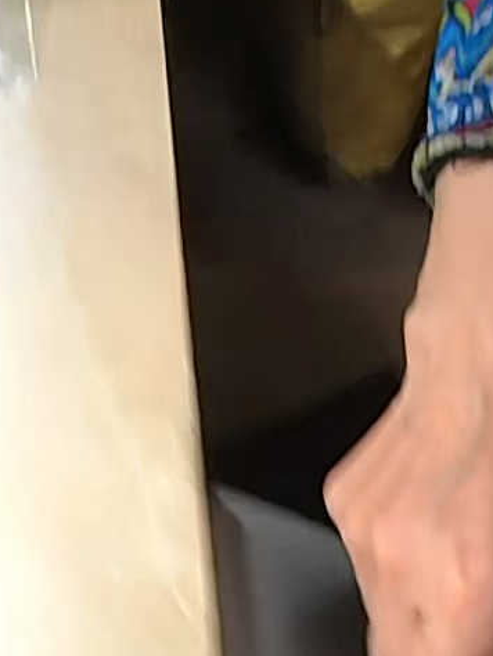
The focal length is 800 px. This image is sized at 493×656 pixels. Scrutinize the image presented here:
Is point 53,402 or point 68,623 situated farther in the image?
point 53,402

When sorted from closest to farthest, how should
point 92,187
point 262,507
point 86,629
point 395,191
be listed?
1. point 86,629
2. point 262,507
3. point 92,187
4. point 395,191

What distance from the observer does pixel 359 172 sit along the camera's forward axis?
1109 millimetres

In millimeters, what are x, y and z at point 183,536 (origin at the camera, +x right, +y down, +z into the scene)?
(-21, 73, 302)

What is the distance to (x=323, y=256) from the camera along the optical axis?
1.245 metres

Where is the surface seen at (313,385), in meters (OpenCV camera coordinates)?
(0.115, 0.091, 1.347)

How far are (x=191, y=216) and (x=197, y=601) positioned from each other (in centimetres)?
93.9

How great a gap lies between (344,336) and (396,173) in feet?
0.979

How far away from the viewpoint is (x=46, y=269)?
0.365 metres

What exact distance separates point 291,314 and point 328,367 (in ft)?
0.372

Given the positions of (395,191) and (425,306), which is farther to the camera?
(395,191)

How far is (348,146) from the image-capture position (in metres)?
1.057

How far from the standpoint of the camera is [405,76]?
0.982m

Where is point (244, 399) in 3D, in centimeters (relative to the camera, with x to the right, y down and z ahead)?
(0.1, 11.2, 134.7)

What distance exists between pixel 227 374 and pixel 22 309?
98.1 cm

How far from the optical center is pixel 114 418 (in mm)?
324

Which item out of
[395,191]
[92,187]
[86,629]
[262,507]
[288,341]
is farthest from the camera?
[288,341]

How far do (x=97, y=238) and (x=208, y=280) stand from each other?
0.892 m

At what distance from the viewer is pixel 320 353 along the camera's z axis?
1.329 meters

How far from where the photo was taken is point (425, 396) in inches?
10.79

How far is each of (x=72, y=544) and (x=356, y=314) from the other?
1031 mm

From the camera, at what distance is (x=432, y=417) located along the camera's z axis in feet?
0.874

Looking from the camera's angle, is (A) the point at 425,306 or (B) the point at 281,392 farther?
(B) the point at 281,392
